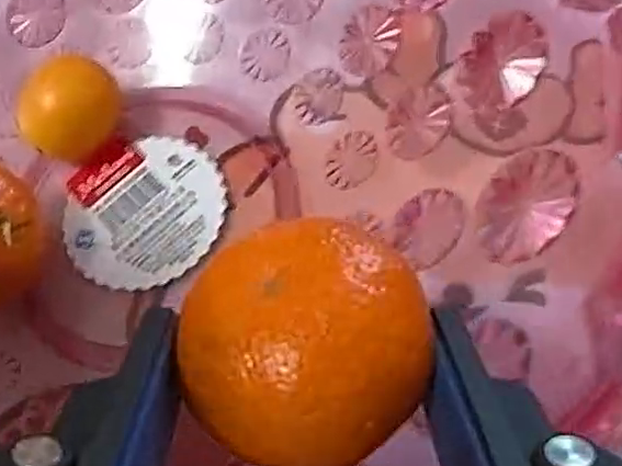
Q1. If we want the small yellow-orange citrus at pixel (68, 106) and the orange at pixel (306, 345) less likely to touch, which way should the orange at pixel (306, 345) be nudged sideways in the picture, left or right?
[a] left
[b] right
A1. [b]

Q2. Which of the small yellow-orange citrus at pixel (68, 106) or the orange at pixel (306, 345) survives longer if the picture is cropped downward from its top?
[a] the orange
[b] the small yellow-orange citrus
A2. [a]

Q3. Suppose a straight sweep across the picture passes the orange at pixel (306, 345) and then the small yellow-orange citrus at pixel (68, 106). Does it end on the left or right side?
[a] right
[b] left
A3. [b]

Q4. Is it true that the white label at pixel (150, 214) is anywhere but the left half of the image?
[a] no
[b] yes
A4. [a]

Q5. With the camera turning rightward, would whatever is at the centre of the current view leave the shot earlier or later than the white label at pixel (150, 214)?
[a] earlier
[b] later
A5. [b]

